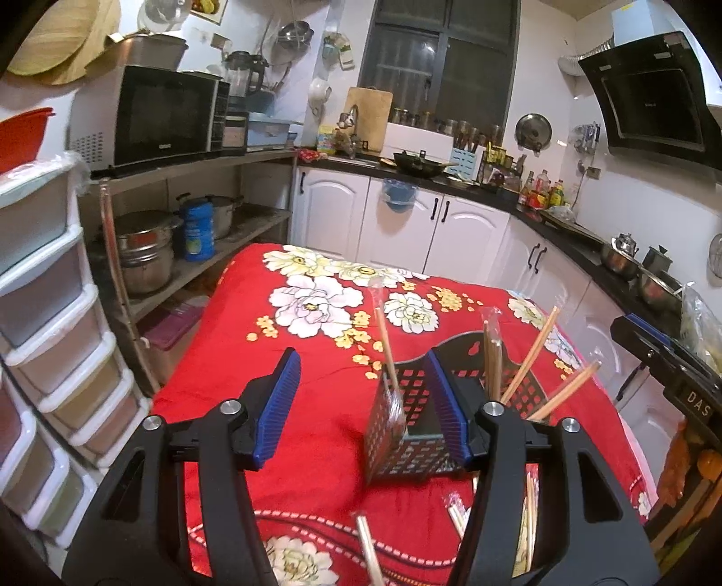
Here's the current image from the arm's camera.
[request] Locate the microwave with one point.
[reply] (152, 116)
[request] Where in the image can you see a red floral tablecloth?
[reply] (316, 428)
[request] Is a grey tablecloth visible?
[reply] no
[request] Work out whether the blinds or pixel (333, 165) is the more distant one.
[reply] This photo doesn't show any blinds.
[request] depth of pixel (521, 103)
[reply] Roughly 144 cm from the viewpoint.
